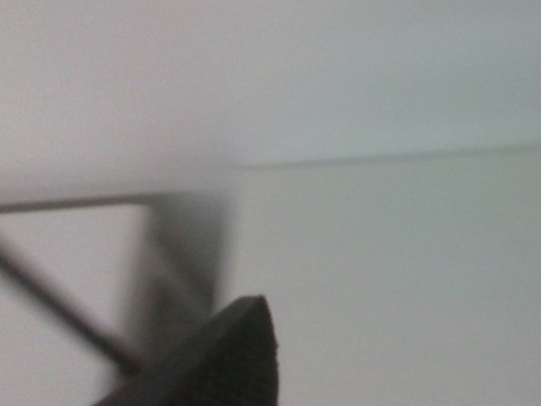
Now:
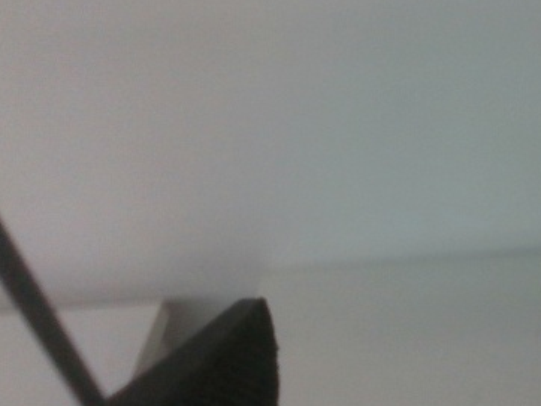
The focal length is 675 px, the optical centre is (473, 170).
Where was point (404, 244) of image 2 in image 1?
[387, 153]
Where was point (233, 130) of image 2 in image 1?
[195, 55]
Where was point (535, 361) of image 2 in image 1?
[518, 278]
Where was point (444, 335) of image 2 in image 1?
[430, 249]
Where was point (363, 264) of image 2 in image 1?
[347, 171]
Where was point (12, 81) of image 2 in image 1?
out of view
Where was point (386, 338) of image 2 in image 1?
[373, 252]
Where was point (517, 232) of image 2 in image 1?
[502, 139]
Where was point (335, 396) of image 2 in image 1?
[326, 314]
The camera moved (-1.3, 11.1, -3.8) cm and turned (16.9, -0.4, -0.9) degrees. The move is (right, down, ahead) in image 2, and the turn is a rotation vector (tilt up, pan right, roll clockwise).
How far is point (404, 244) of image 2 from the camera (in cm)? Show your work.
Match in image 1: (387, 153)
Lens distortion: small
With the camera's turn undone = (387, 153) rotated by (-16.9, 0.4, 0.9) degrees = (387, 355)
Shift in y = 355 − 244 = 111 px
Pixels from centre = 355 − 170 = 185 px
Depth = (focal length × move down − pixels from centre × move ahead) ÷ shift = (675 × 11.1 − 185 × (-3.8)) ÷ 111 = (7492.5 − (-703)) ÷ 111 = 8195.5 ÷ 111 = 73.8 cm
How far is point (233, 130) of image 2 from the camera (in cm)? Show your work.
Match in image 1: (195, 55)
Lens distortion: small
With the camera's turn undone = (195, 55) rotated by (-16.9, 0.4, 0.9) degrees = (203, 251)
Shift in y = 251 − 130 = 121 px
Pixels from centre = 251 − 170 = 81 px
Depth = (focal length × move down − pixels from centre × move ahead) ÷ shift = (675 × 11.1 − 81 × (-3.8)) ÷ 121 = (7492.5 − (-307.8)) ÷ 121 = 7800.3 ÷ 121 = 64.5 cm
